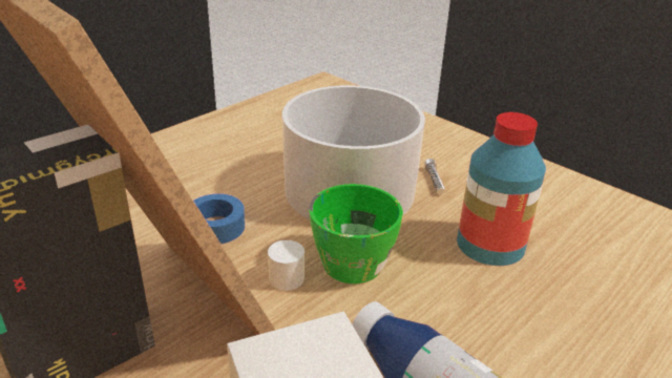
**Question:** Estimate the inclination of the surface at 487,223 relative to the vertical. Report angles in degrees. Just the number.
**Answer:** 0

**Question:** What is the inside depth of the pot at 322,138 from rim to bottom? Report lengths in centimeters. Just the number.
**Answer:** 7.9

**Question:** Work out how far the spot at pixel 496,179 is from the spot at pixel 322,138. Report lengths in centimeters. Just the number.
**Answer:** 21.3

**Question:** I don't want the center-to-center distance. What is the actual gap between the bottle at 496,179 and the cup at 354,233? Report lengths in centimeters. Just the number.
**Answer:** 5.9

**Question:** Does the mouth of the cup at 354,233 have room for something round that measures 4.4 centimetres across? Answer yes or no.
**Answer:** yes

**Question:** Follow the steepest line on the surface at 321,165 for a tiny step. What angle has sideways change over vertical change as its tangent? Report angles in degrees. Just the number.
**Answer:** 0

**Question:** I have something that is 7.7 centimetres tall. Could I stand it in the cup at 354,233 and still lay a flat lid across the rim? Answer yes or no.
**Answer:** no

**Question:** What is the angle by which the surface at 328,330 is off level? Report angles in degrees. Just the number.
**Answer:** 0

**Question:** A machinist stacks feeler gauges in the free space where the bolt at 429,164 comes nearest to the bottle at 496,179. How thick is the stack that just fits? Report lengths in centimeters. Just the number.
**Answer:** 4.9

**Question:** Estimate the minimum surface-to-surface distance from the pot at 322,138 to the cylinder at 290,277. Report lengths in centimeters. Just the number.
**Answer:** 6.3

